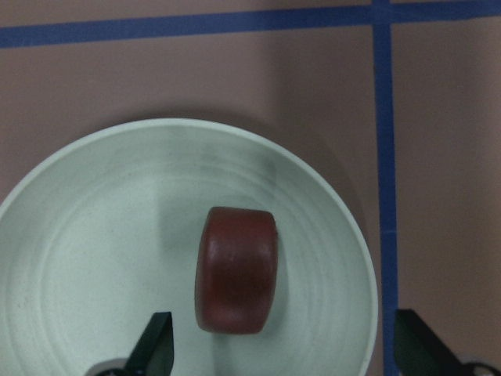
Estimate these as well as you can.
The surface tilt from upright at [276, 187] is 57°.
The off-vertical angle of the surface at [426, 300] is 90°.
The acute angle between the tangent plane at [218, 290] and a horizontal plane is 0°.
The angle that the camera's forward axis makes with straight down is 9°.
